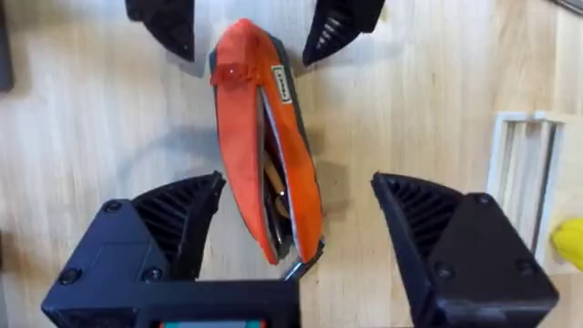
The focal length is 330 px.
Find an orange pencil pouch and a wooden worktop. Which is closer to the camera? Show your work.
Orange pencil pouch: pixel (260, 137), depth: about 28.4 cm
Wooden worktop: pixel (82, 118), depth: about 32.9 cm
Compare the depths: 28.4 < 32.9
Closer to the camera: orange pencil pouch
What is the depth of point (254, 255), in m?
0.38
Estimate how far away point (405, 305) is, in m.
0.42
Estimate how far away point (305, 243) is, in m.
0.32
